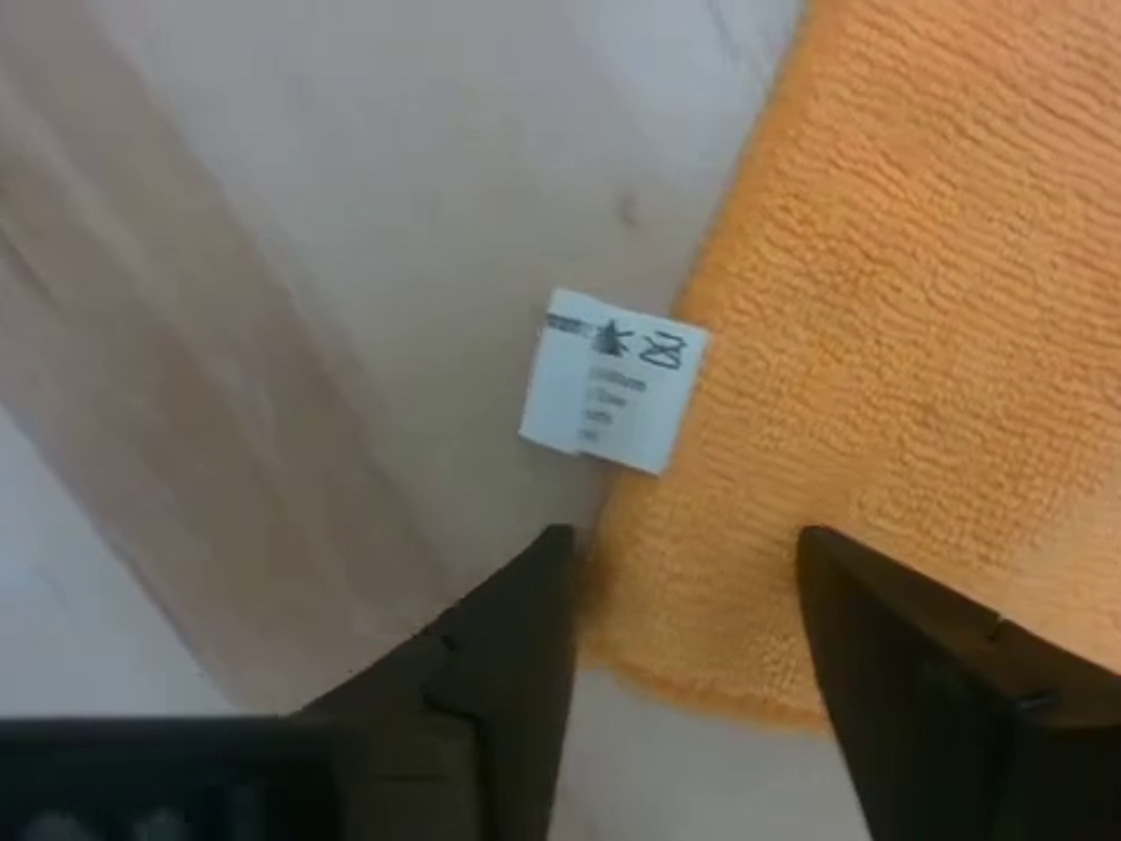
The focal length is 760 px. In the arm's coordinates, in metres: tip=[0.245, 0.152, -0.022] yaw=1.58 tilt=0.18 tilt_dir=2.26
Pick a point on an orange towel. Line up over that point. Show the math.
Orange towel: pixel (1021, 295)
Spot straight below the gripper: (690, 553)
Error right in the image: about 0.042 m
Error up in the image: about 0.038 m
Image right, in the arm's axes = (cos(yaw), sin(yaw)) = (cos(1.58), sin(1.58)) = (-0.009, 1.000)
Image up, in the arm's axes = (-sin(yaw), cos(yaw)) = (-1.000, -0.009)
Move = error right * image right + error up * image up = 0.042 * (-0.009, 1.000) + 0.038 * (-1.000, -0.009) = (-0.038, 0.042) m
New position = tip + move = (0.245, 0.152) + (-0.038, 0.042) = (0.207, 0.194) m
Distance to move = sqrt((-0.038)^2 + 0.042^2) = 0.057 m
Lined up already (within 0.02 m)? 0.057 >= 0.02, so no
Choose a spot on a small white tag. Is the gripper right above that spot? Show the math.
Small white tag: pixel (617, 353)
Spot straight below the gripper: (690, 553)
Error right in the image: about -0.012 m
Error up in the image: about 0.030 m
Image right, in the arm's axes = (cos(yaw), sin(yaw)) = (cos(1.58), sin(1.58)) = (-0.009, 1.000)
Image up, in the arm's axes = (-sin(yaw), cos(yaw)) = (-1.000, -0.009)
Move = error right * image right + error up * image up = -0.012 * (-0.009, 1.000) + 0.030 * (-1.000, -0.009) = (-0.030, -0.012) m
New position = tip + move = (0.245, 0.152) + (-0.030, -0.012) = (0.215, 0.140) m
Distance to move = sqrt((-0.030)^2 + (-0.012)^2) = 0.032 m
Lined up (within 0.02 m)? 0.032 >= 0.02, so no
